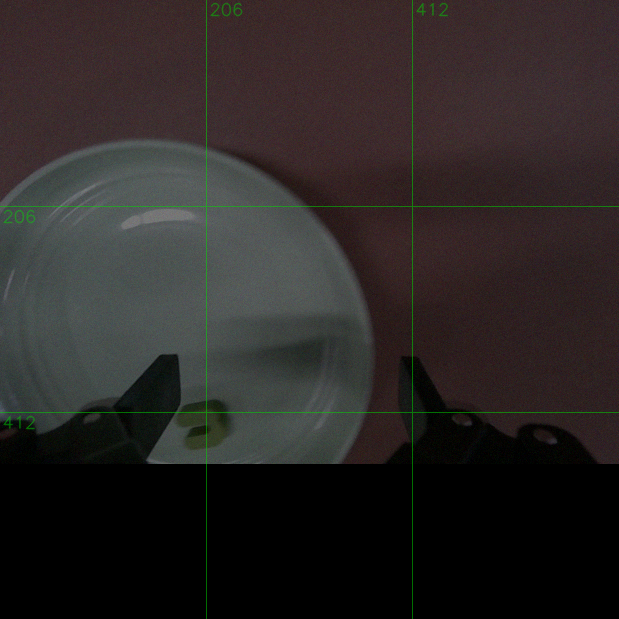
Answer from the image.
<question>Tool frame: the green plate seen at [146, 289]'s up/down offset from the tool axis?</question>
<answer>up by 3.2 cm</answer>
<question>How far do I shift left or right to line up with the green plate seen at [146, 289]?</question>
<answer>left by 7.5 cm</answer>
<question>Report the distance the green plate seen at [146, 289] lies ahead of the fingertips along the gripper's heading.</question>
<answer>2.9 cm</answer>
